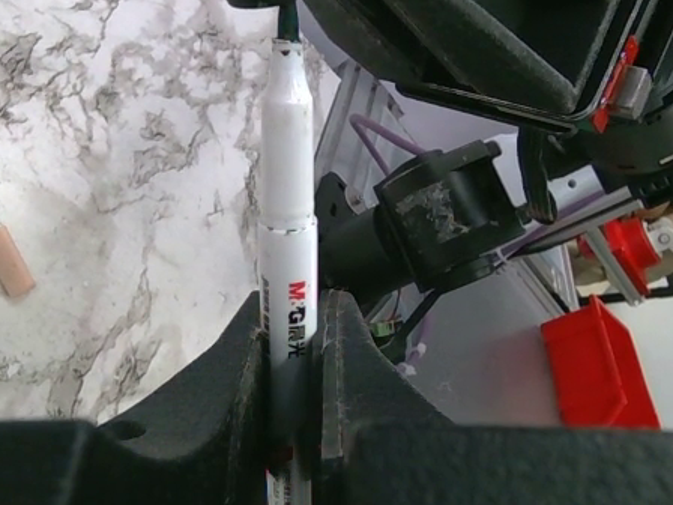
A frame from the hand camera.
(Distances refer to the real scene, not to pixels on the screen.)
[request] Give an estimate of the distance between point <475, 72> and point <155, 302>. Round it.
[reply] 27 centimetres.
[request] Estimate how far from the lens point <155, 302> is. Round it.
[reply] 36 centimetres.
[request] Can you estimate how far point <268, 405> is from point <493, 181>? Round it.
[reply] 35 centimetres.
